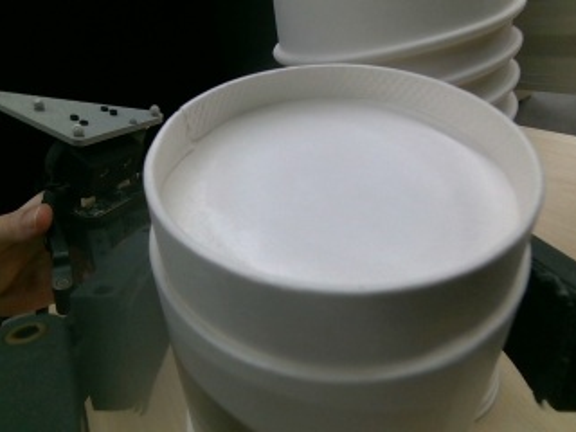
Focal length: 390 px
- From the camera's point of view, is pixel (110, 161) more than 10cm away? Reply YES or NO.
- YES
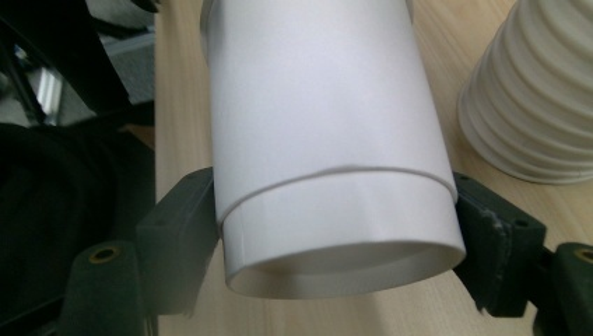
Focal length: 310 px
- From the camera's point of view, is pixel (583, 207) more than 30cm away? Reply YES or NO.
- NO
